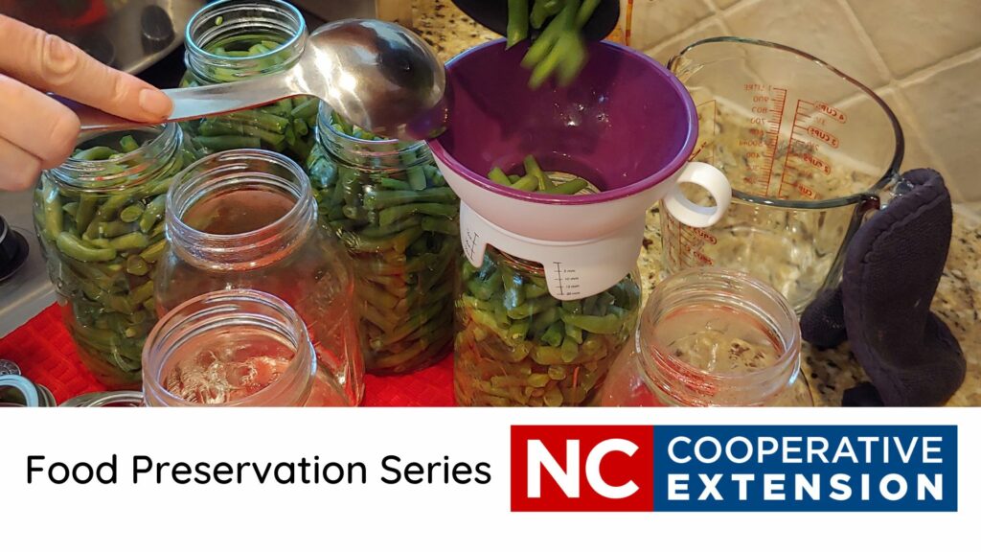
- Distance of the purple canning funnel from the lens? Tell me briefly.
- Looks like 74.1 cm.
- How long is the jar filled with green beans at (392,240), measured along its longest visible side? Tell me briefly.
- 15.9 cm end to end.
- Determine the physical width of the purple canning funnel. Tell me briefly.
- 14.3 cm wide.
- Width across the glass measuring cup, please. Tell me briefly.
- 15.8 cm or so.
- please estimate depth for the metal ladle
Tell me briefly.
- Maybe 67.6 cm.
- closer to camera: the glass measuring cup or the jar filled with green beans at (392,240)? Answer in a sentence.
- The jar filled with green beans is closer to the camera.
